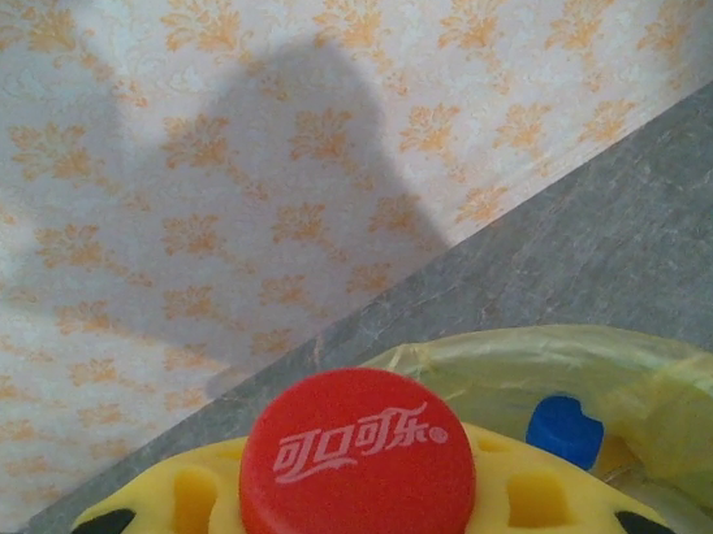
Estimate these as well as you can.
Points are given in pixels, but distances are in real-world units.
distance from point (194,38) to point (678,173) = 42.7 cm
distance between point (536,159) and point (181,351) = 42.5 cm
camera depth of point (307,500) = 6.6 cm
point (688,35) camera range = 42.9 cm
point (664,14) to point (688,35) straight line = 4.4 cm
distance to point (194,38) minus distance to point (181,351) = -24.5 cm
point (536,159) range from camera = 49.1 cm
